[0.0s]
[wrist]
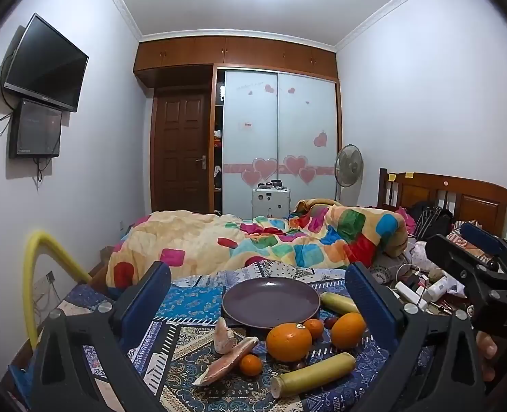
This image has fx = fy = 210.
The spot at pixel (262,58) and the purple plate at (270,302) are 248.9cm apart.
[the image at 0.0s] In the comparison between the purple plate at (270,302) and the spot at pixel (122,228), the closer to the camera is the purple plate at (270,302).
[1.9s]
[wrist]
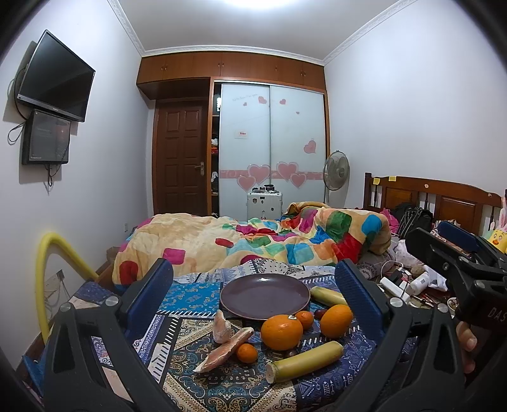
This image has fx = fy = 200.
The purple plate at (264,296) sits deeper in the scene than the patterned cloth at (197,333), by 12.1cm.
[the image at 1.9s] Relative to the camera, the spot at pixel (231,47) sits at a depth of 190.4cm.
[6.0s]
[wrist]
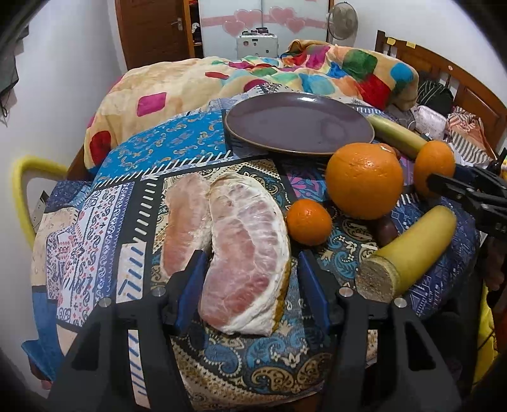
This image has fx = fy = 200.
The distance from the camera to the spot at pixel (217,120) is 26.5cm.
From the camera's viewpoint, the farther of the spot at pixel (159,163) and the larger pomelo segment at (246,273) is the spot at pixel (159,163).
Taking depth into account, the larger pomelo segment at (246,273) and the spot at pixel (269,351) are 5.0cm apart.
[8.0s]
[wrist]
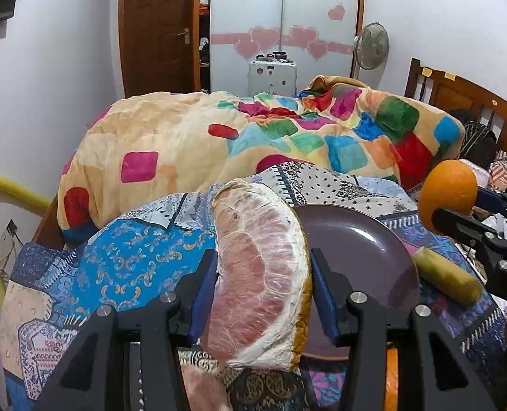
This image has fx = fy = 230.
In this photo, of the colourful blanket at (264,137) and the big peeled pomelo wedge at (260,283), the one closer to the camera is the big peeled pomelo wedge.
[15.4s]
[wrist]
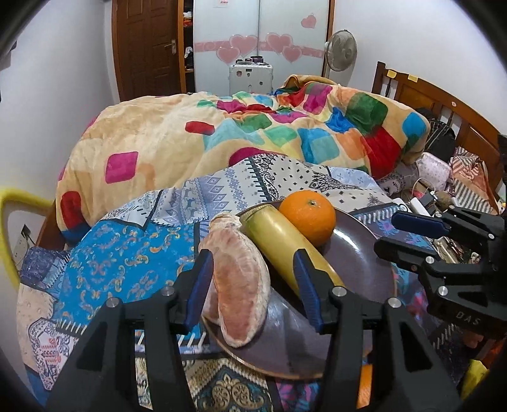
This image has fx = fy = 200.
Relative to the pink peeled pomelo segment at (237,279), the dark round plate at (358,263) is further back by 4.4cm.
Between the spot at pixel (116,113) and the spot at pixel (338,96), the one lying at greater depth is the spot at pixel (338,96).
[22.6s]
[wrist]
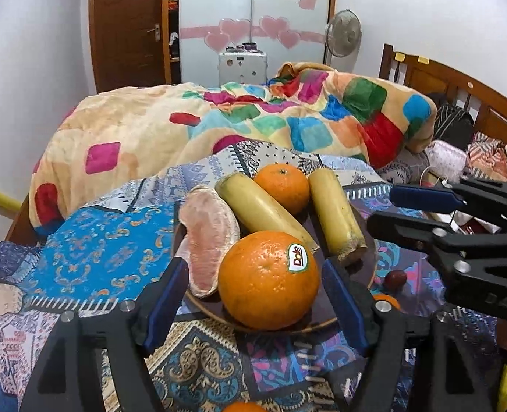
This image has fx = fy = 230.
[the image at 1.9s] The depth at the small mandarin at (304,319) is 28.6cm.
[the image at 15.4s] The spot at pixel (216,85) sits 160.3cm from the camera.
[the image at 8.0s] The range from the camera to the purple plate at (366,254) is 23.3cm.
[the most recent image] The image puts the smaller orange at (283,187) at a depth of 22.3cm.
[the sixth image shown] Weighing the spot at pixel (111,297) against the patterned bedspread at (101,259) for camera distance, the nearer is the spot at pixel (111,297).
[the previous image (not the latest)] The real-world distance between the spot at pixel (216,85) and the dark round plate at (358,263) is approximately 192.6cm.
